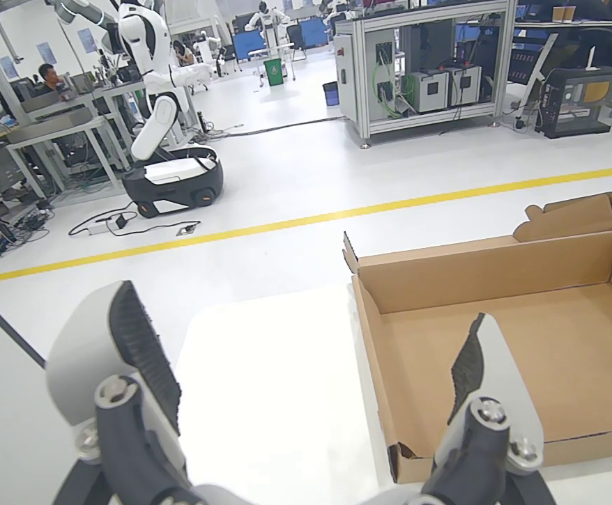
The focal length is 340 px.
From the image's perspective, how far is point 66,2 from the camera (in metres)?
2.597

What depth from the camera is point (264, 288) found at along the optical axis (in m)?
1.647

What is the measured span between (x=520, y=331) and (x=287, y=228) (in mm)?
1761

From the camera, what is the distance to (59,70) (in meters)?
4.202

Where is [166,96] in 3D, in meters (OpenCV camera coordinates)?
(-0.925, -1.029, 2.307)

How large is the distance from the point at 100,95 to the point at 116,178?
2.413 feet

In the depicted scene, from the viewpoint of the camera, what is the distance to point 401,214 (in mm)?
1992

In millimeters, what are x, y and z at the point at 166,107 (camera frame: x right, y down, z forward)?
(-942, -974, 2346)

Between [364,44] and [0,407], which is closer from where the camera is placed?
[0,407]

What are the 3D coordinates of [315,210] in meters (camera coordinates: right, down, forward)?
(0.061, -0.267, 2.216)

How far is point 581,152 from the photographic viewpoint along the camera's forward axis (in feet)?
7.564

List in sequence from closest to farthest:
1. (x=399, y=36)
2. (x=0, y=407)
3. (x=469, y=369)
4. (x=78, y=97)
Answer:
(x=469, y=369)
(x=0, y=407)
(x=399, y=36)
(x=78, y=97)

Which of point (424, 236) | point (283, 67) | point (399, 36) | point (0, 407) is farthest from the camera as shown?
point (283, 67)

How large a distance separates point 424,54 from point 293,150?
139.4 centimetres

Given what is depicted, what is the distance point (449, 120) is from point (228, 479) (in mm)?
3279

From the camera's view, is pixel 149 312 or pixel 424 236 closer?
pixel 149 312

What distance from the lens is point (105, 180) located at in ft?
11.729

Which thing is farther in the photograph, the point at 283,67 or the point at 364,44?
the point at 283,67

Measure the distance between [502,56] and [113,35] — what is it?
112.19 inches

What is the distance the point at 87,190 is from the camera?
339.8 centimetres

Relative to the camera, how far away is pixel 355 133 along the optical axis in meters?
3.391

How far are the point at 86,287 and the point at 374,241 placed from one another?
1.701 meters

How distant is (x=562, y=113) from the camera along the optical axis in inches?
100.19
